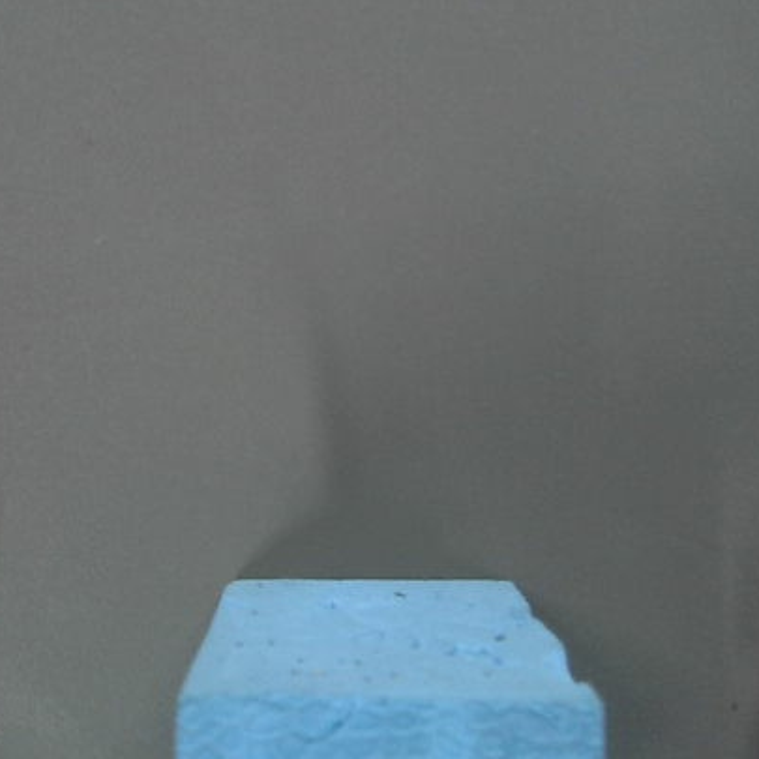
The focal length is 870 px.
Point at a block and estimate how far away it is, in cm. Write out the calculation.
Location: (315, 669)
Edges: (190, 669), (566, 669)
Apparent size = 566 - 190 = 376 px
Actual size: about 5.7 cm
Depth = focal length * actual size / apparent size = 870 * 5.7 / 376 = 13.2 cm
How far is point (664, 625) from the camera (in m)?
0.183
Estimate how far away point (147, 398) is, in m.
0.187
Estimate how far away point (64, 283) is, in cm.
18.8
